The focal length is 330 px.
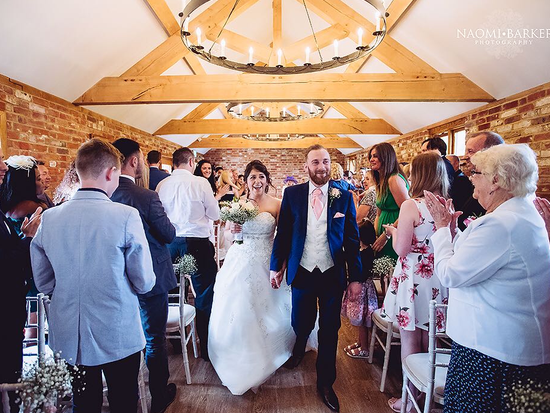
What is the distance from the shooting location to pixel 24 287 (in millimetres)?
1667

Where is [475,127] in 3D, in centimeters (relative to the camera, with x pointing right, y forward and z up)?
(304, 502, 120)

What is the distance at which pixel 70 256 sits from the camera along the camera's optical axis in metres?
1.43

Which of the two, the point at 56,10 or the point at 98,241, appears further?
the point at 56,10

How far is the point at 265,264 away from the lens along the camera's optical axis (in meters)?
2.74

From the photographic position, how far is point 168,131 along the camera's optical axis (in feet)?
27.2

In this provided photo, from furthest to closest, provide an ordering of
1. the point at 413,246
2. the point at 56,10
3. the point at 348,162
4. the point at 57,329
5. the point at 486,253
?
the point at 348,162 → the point at 56,10 → the point at 413,246 → the point at 57,329 → the point at 486,253

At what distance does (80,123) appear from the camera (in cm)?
501

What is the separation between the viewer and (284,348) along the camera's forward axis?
2611 mm

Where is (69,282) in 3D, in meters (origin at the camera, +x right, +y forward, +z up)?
(-0.89, 1.44, -0.33)

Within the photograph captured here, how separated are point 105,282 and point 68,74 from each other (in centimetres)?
388

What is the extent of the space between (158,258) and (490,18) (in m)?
4.00

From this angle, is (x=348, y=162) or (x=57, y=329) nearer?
(x=57, y=329)

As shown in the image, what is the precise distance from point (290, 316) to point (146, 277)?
1.52m

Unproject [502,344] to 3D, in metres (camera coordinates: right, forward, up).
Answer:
(0.85, 1.25, -0.52)

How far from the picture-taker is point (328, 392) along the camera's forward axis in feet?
7.72

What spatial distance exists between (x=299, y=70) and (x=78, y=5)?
245cm

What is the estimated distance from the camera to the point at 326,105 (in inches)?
376

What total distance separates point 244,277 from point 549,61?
12.3 ft

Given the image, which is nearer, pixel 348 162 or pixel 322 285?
pixel 322 285

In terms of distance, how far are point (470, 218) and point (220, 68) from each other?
20.7 ft

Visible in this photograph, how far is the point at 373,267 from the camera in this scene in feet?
9.22

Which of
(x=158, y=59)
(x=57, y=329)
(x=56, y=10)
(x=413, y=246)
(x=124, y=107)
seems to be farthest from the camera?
(x=124, y=107)
